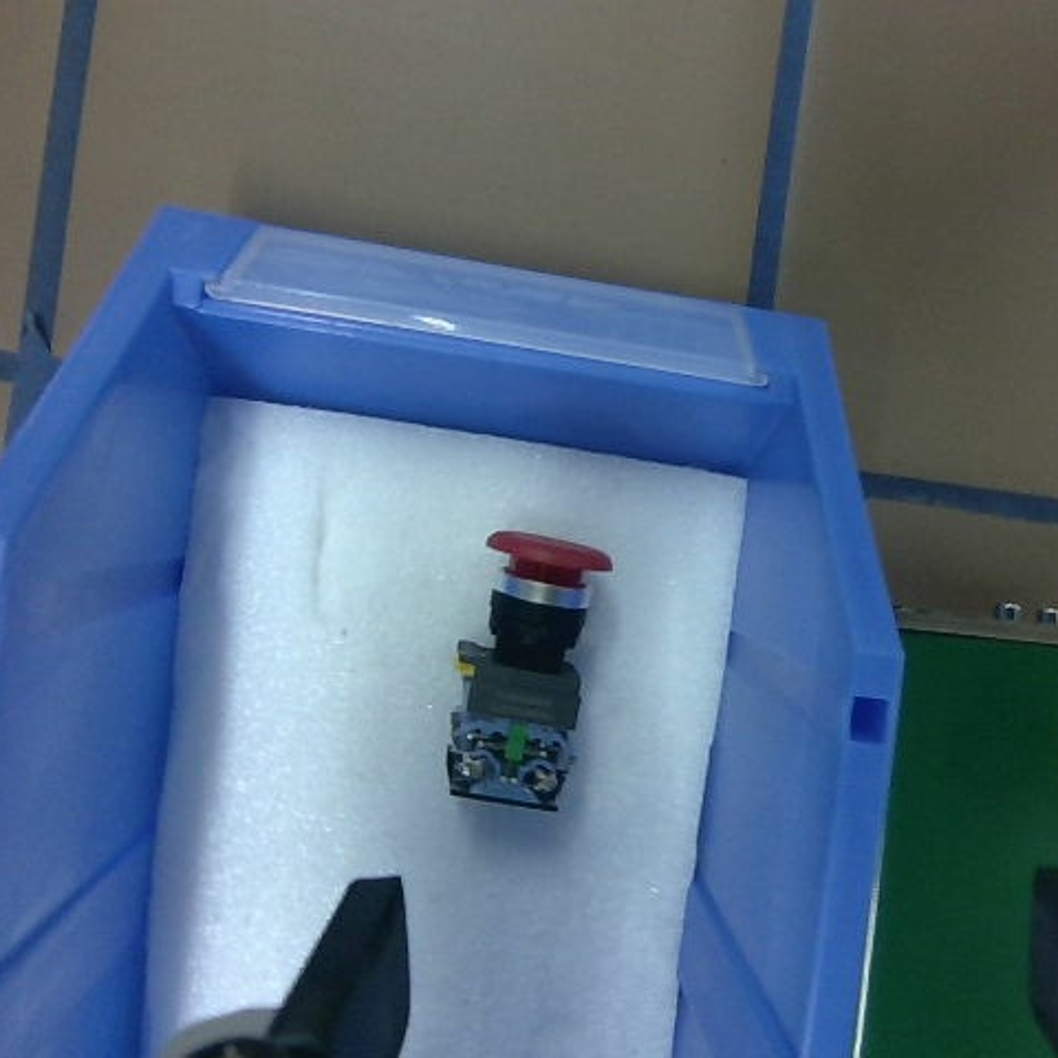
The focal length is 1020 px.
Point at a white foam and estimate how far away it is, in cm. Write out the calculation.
Pixel: (340, 567)
Endpoints: (176, 724), (703, 792)
Size in the image = √((703 − 176)² + (792 − 724)²) = 531 px
Real size ≈ 16.7 cm
Depth = focal length × real size ÷ size in the image = 1020 × 16.7 ÷ 531 = 32.1 cm
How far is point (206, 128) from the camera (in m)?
0.340
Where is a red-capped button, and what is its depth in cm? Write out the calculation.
Pixel: (545, 560)
Endpoints: (497, 550), (598, 570)
Size in the image = √((598 − 497)² + (570 − 550)²) = 103 px
Real size ≈ 3.0 cm
Depth = focal length × real size ÷ size in the image = 1020 × 3.0 ÷ 103 = 29.7 cm
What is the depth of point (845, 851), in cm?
23.3
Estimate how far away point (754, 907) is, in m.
0.278
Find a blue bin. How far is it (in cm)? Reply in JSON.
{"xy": [56, 638], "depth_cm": 23.8}
